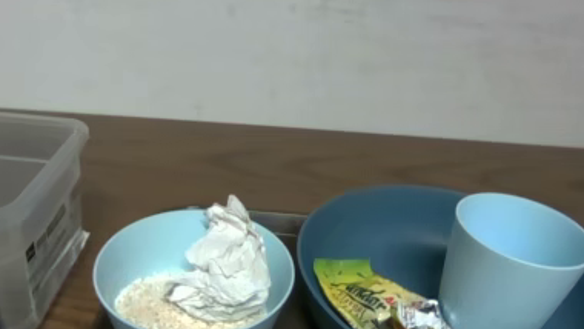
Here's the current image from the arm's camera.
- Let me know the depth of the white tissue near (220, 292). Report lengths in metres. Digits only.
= 0.301
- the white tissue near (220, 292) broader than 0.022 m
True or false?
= true
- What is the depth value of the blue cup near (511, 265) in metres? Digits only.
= 0.255
